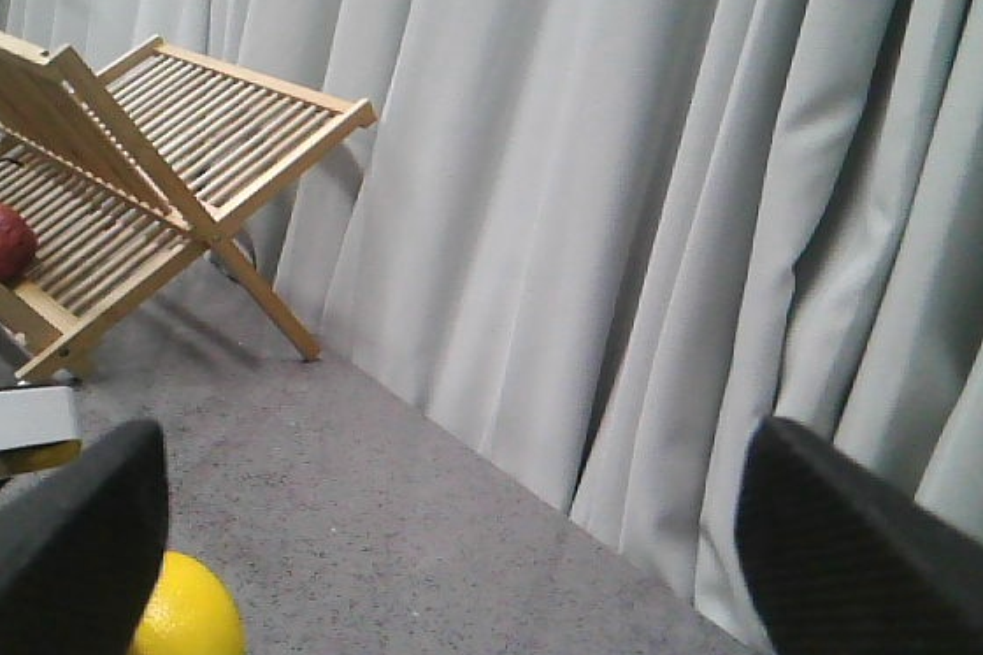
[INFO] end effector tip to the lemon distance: 30 cm
